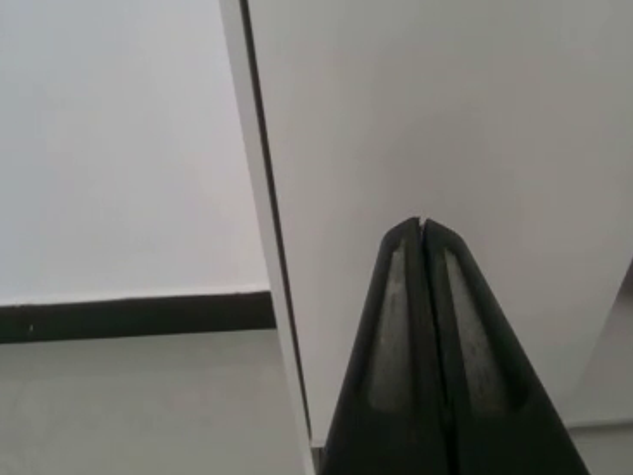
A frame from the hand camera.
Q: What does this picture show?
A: A black two-fingered gripper points towards a plain pale panel, with a white wall, a dark skirting strip and a grey floor behind it.
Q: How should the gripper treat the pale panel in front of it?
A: Approach it slowly and avoid knocking or scraping its flat surface.
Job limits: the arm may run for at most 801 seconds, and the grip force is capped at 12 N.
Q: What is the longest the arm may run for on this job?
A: 801 seconds
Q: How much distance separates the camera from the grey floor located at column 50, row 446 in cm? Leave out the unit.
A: 68.1
